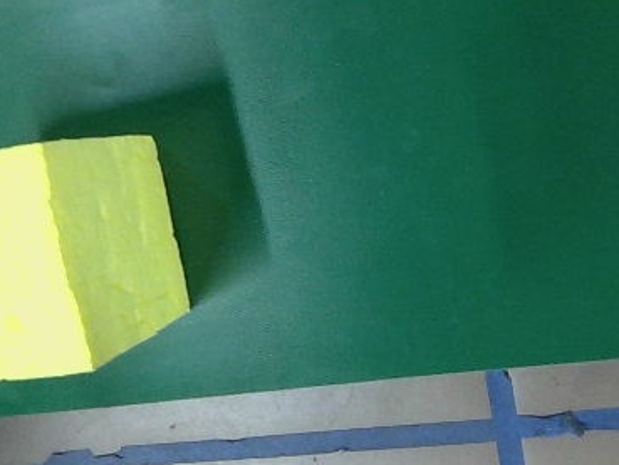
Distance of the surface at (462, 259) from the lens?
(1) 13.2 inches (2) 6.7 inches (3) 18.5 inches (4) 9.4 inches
(4) 9.4 inches
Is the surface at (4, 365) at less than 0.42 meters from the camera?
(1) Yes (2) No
(1) Yes
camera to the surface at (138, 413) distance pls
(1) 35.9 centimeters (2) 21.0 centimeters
(1) 35.9 centimeters
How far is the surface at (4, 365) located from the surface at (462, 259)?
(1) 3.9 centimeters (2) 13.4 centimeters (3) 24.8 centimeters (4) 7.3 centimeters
(2) 13.4 centimeters
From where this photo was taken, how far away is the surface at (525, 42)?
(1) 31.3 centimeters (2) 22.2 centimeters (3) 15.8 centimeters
(2) 22.2 centimeters
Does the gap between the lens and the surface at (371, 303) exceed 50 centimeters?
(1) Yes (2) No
(2) No
